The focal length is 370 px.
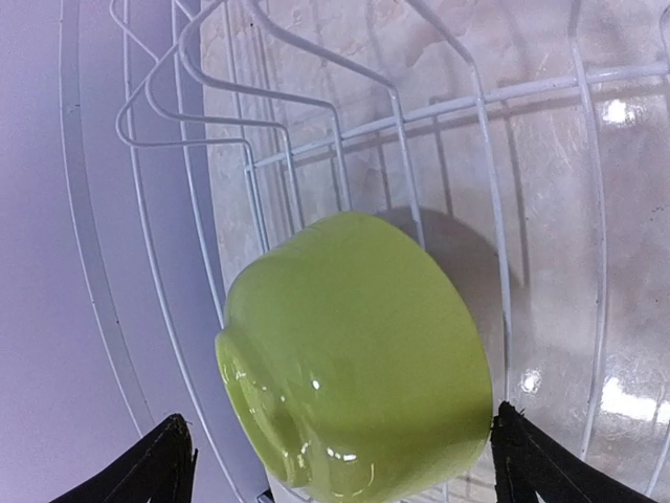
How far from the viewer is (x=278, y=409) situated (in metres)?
0.09

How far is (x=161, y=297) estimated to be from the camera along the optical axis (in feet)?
0.97

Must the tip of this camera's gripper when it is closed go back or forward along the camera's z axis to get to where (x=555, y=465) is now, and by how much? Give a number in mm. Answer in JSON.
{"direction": "back", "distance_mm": 35}

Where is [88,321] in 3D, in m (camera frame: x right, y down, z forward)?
(-0.200, 0.056, 0.250)

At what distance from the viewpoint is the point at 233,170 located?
24.8 centimetres

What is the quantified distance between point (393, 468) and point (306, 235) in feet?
0.24

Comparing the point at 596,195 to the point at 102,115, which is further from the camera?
the point at 102,115

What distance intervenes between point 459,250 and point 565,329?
53 mm

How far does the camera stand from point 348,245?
4.19 inches

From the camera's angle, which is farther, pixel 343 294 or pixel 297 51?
pixel 297 51

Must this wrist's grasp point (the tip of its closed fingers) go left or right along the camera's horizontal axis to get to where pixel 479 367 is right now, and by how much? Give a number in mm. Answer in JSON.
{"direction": "right", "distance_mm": 38}

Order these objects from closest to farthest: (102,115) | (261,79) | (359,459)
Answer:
1. (359,459)
2. (261,79)
3. (102,115)

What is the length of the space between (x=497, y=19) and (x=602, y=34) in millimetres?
39

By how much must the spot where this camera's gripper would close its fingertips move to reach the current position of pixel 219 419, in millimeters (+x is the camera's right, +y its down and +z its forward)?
(-124, 126, 257)

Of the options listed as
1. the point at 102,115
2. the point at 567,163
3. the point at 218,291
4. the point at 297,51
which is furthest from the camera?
the point at 218,291

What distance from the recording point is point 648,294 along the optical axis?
92 millimetres

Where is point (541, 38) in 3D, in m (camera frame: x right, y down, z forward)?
(0.070, -0.073, 0.098)

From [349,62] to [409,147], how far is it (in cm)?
5.0

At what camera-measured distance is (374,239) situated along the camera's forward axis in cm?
10.7

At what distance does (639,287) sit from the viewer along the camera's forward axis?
0.10 m

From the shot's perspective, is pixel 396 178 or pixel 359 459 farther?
pixel 396 178

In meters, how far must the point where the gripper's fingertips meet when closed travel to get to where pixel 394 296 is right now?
0.04

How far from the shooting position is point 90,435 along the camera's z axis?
0.825 feet

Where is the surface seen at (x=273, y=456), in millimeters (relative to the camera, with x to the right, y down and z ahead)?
(-21, 70, 113)

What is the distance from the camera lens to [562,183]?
10.8 centimetres

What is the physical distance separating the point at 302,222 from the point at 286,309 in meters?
0.12

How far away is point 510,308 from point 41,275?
0.998ft
